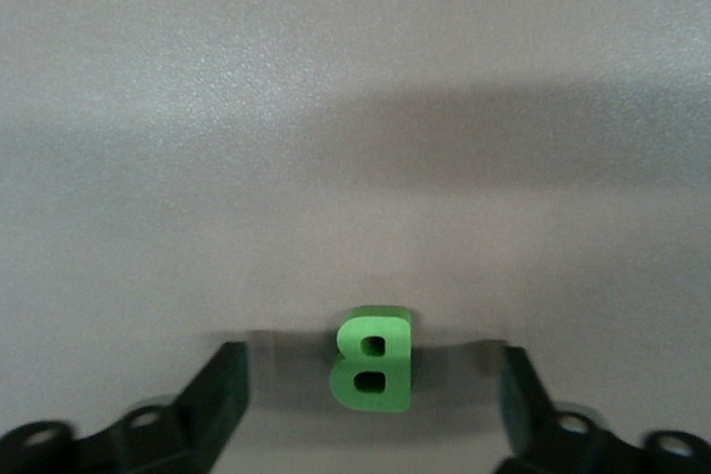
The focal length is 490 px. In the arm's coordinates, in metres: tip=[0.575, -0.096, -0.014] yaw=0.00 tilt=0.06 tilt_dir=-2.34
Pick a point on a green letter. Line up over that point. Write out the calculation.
Green letter: at (371, 375)
Where the gripper would land: (374, 373)
Gap right in the image ~ 0.001 m
Gap up in the image ~ 0.005 m
Image right, in the arm's axes = (cos(yaw), sin(yaw)) = (cos(0.00), sin(0.00)) = (1.000, 0.000)
Image up, in the arm's axes = (-sin(yaw), cos(yaw)) = (0.000, 1.000)
Move = gap right * image right + gap up * image up = 0.001 * (1.000, 0.000) + 0.005 * (0.000, 1.000) = (0.001, 0.005) m
Goal = tip + move = (0.575, -0.096) + (0.001, 0.005) = (0.576, -0.091) m
Distance to move = sqrt(0.001**2 + 0.005**2) = 0.005 m
Lined up to begin with (within 0.02 m)? 0.005 < 0.02, so yes
